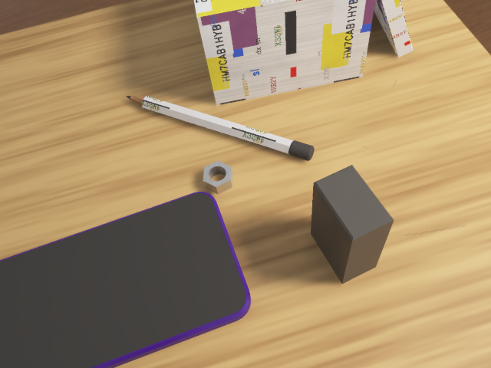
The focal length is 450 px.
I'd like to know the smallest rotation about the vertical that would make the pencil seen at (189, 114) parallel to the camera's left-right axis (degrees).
25°
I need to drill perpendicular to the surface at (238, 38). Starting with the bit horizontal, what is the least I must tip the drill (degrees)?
0°
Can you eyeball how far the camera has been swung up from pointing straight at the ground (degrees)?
33°
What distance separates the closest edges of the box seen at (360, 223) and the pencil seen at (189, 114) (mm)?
41 mm
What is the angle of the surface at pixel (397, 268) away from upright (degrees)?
90°
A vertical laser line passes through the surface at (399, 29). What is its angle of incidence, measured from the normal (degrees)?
90°
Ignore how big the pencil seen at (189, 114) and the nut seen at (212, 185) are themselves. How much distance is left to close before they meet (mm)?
22 mm
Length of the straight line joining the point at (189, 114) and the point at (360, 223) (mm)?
145 mm
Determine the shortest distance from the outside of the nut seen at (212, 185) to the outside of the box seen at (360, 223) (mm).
54 mm
